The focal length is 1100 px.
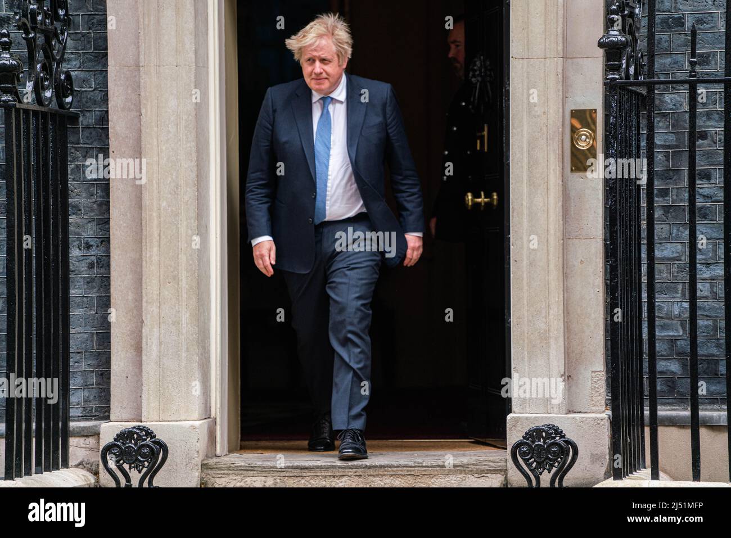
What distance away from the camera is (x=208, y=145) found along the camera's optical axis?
612cm

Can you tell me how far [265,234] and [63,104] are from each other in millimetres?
1316

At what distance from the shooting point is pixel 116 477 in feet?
19.1

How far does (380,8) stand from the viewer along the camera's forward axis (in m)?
9.84

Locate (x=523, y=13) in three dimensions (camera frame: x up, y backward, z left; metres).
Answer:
(1.37, -5.87, -0.85)

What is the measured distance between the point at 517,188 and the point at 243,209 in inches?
138

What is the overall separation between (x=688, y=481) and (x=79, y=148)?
3.74m

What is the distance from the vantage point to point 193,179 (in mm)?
5938

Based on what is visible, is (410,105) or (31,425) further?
(410,105)

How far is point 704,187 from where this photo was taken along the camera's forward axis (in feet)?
20.0

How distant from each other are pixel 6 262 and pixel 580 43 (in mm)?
3220

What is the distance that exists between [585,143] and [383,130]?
113 cm

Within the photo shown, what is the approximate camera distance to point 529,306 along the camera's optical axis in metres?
5.88

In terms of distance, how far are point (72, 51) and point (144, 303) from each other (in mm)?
1511

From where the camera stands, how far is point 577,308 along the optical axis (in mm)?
5891

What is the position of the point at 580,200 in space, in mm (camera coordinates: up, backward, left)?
(369, -5891, -1153)

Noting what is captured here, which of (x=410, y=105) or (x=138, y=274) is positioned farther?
(x=410, y=105)

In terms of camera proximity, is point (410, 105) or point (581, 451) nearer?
point (581, 451)

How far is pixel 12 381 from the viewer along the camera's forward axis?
5.45m

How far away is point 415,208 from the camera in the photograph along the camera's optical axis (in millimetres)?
6246

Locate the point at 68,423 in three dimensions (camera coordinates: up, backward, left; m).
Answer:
(-0.83, -5.91, 1.60)
